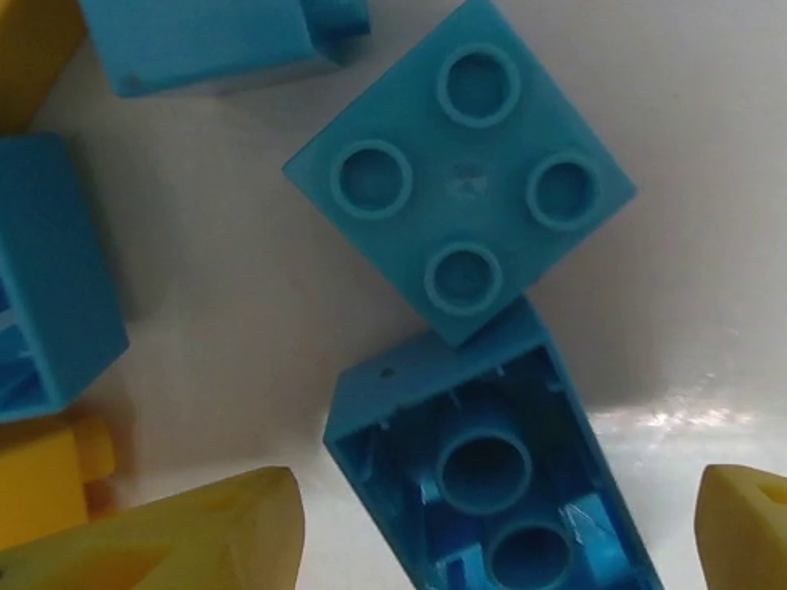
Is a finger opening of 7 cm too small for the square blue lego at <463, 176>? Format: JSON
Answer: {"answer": false}
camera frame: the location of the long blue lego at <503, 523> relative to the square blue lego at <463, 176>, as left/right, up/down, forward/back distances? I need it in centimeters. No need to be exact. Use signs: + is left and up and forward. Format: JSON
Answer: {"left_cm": -1, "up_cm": -5, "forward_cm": 1}
